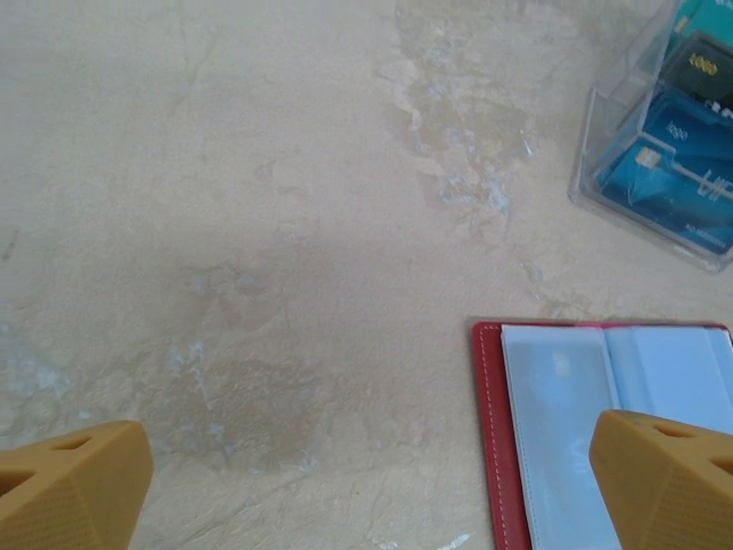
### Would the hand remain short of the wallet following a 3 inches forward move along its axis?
yes

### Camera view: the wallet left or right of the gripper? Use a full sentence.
In this image, the wallet sits on the gripper's right.

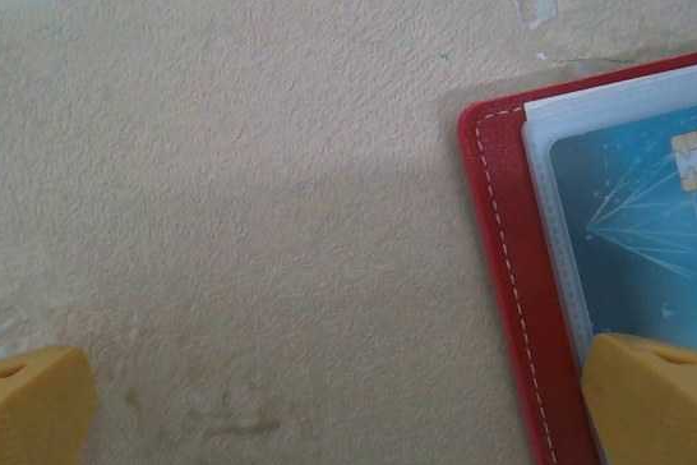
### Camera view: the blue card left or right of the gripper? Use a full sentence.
In this image, the blue card sits on the gripper's right.

